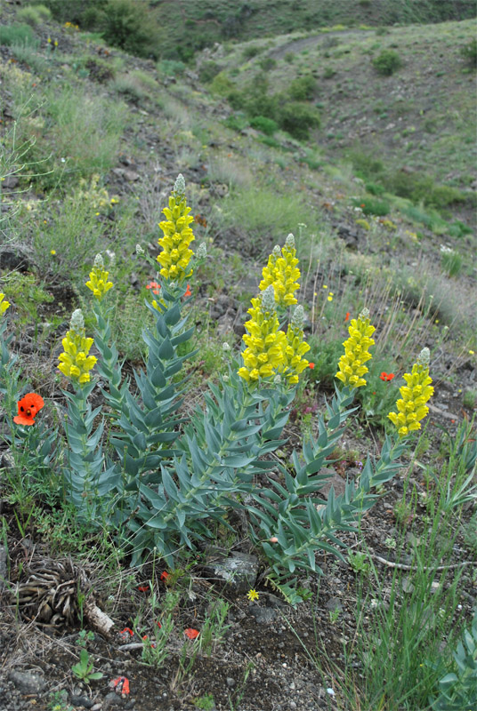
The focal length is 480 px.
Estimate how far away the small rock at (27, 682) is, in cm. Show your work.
Opposite edges: (9, 680), (45, 682)
Physical span ≈ 11.9 cm
Apparent span = √((45 − 9)² + (682 − 680)²) = 36 px
Depth = focal length × physical span / apparent span = 480 × 11.9 / 36 = 158.7 cm
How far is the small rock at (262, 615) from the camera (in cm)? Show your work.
Opposite edges: (250, 614), (276, 614)
Physical span ≈ 11.6 cm
Apparent span = 276 − 250 = 26 px
Depth = focal length × physical span / apparent span = 480 × 11.6 / 26 = 214.2 cm
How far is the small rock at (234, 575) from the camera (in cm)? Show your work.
Opposite edges: (203, 571), (258, 571)
Physical span ≈ 25.3 cm
Apparent span = 258 − 203 = 55 px
Depth = focal length × physical span / apparent span = 480 × 25.3 / 55 = 220.8 cm
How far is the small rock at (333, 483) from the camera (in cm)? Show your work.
Opposite edges: (326, 467), (326, 498)
Physical span ≈ 19.3 cm
Apparent span = 498 − 467 = 31 px
Depth = focal length × physical span / apparent span = 480 × 19.3 / 31 = 298.8 cm
